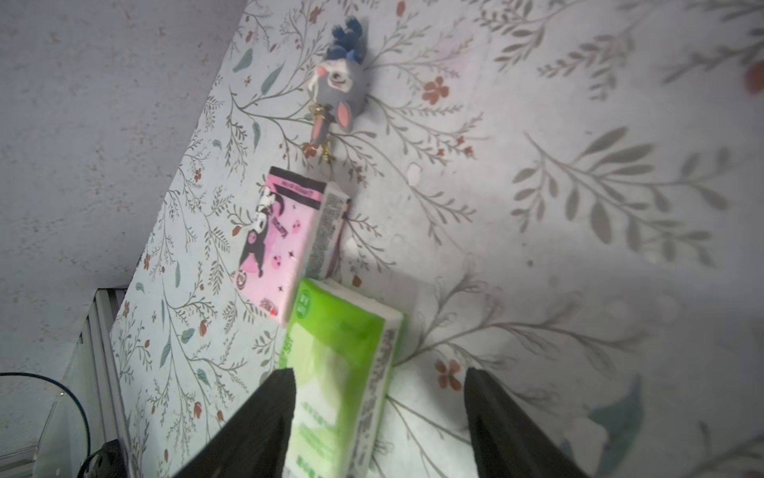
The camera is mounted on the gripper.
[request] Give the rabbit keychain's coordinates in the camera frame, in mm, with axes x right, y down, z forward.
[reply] (-20, -75, 144)
